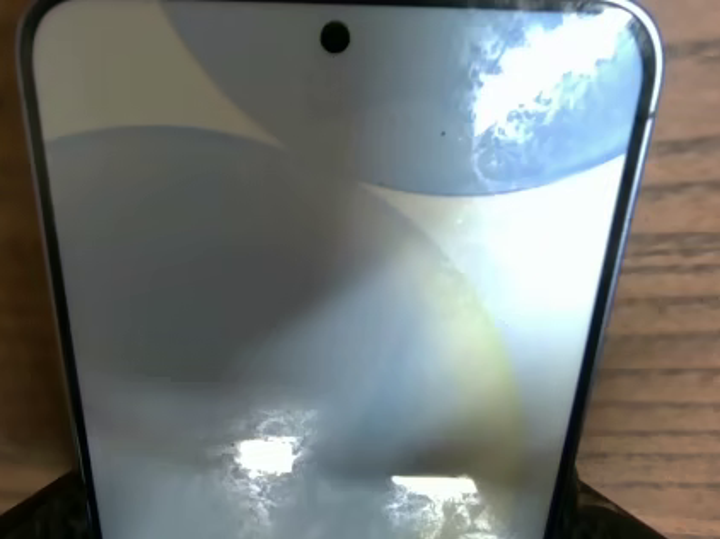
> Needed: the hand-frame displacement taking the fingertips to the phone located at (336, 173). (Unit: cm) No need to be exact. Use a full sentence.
For the tool tip to get to the phone, move it 0 centimeters to the right, 6 centimeters up and 1 centimeter back.
